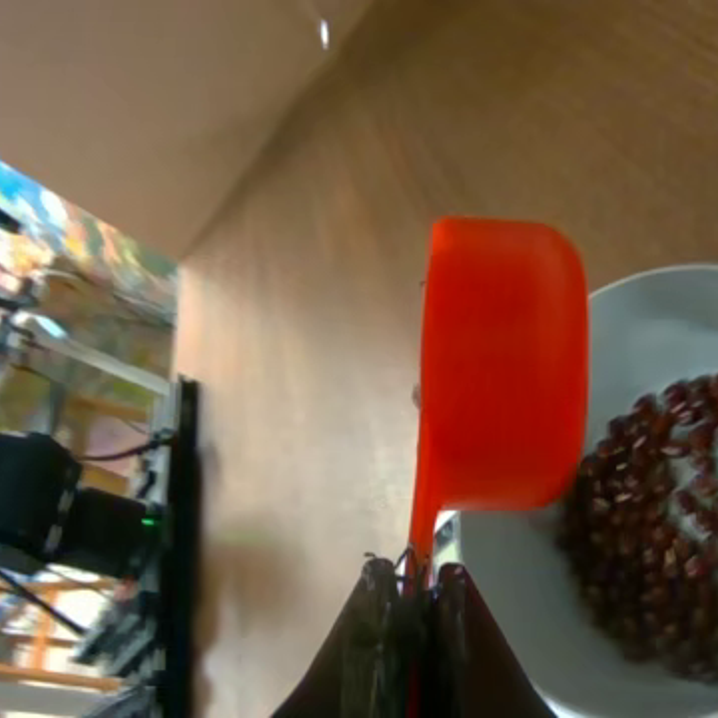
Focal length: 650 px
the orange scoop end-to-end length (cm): 4.9
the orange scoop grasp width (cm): 2.5
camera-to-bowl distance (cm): 18.8
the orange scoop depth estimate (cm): 10.2
